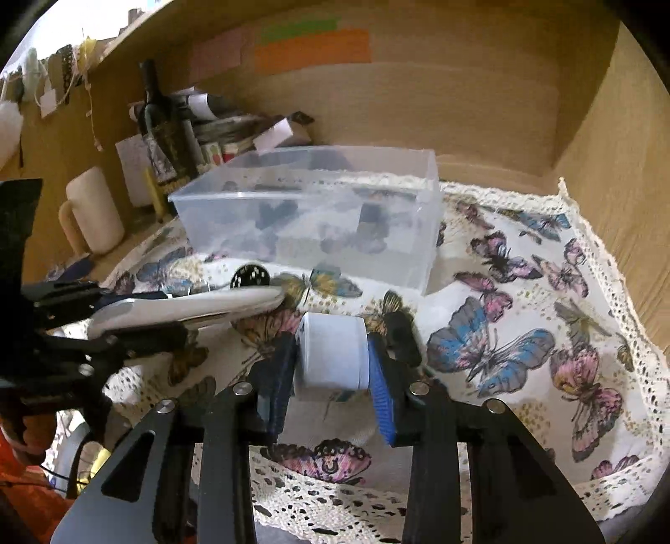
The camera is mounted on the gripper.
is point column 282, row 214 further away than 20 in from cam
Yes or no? No
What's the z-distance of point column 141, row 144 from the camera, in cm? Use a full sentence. Point column 141, row 144 sits 34.6 cm from the camera.
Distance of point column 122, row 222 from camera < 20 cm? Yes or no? No
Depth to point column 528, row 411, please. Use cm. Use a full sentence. In camera coordinates, point column 528, row 411 has a depth of 9.7 cm.
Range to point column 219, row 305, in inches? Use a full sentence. The distance between the lens and point column 219, row 305 is 6.2 in.
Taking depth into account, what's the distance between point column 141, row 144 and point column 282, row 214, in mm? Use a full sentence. The segment joining point column 141, row 144 and point column 282, row 214 has a length of 409 mm.
